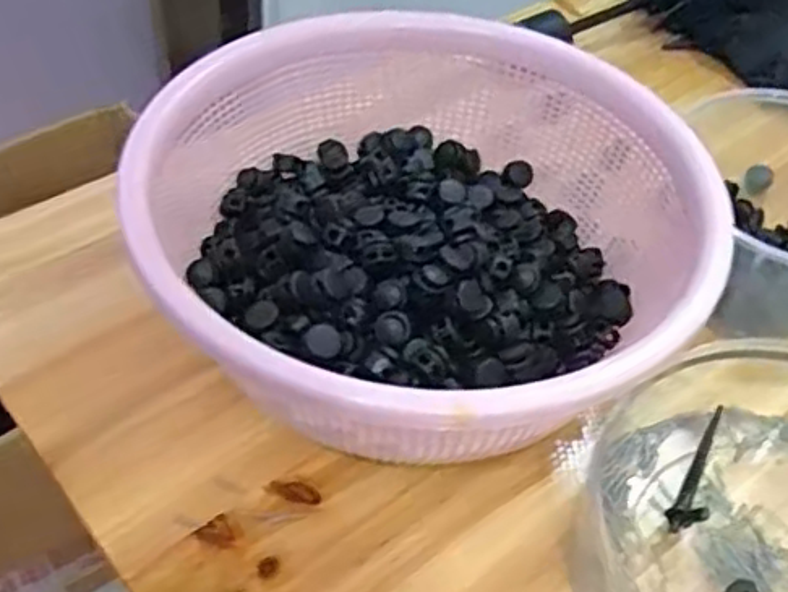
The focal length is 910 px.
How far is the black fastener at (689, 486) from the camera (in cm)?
43.8
